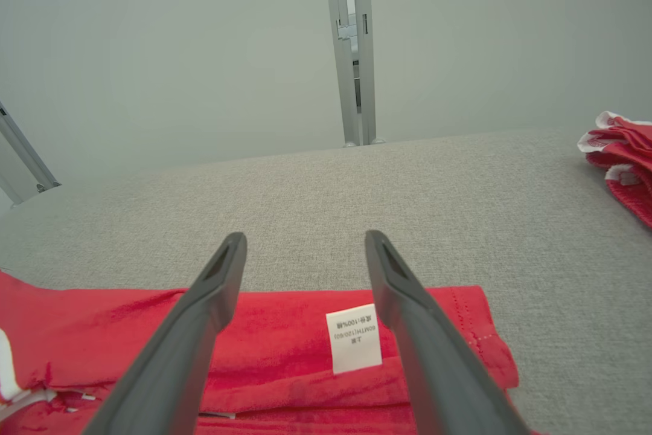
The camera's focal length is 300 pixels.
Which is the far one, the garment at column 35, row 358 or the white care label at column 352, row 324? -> the garment
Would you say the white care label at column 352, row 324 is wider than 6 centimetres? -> no
